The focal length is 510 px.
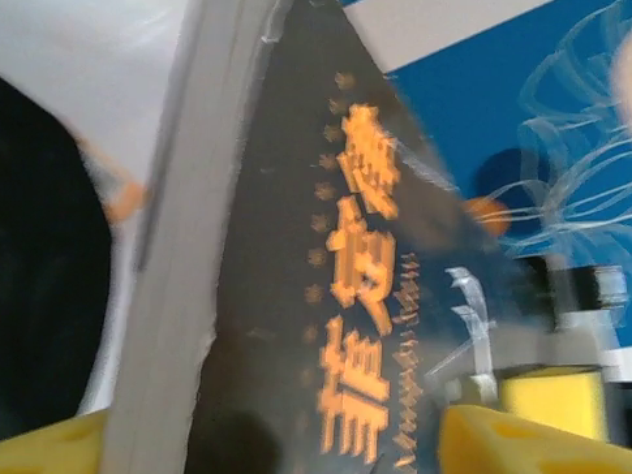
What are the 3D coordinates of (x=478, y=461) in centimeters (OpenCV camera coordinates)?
(2.5, 3.4, 7.9)

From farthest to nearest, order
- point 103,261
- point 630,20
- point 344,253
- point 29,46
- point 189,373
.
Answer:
point 630,20 > point 29,46 > point 103,261 > point 344,253 > point 189,373

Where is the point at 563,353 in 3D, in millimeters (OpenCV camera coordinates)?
(123, 58, 261)

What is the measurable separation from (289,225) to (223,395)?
32 millimetres

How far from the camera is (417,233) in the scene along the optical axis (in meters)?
0.14

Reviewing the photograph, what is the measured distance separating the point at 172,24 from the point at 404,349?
61.5cm

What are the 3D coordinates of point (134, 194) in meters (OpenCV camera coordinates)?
(-0.160, -0.037, 0.442)

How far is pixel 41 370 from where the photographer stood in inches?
9.40

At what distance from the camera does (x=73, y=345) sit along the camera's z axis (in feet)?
0.80

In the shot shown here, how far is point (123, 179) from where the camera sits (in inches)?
17.27

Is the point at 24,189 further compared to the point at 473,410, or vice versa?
the point at 24,189

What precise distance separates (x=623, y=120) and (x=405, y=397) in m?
0.61

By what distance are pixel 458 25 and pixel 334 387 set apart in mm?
672

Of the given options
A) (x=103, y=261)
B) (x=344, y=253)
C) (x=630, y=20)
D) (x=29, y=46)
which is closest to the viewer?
(x=344, y=253)

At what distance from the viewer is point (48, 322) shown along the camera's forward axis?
25.5 cm

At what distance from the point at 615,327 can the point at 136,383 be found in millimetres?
673

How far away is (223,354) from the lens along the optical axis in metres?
0.07

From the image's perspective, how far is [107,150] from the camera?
46.7cm

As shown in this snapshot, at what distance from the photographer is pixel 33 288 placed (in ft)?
0.87

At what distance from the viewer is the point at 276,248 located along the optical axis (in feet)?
0.29

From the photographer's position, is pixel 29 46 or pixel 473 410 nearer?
pixel 473 410

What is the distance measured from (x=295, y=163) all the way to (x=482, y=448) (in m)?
0.06

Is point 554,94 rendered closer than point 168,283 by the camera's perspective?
No
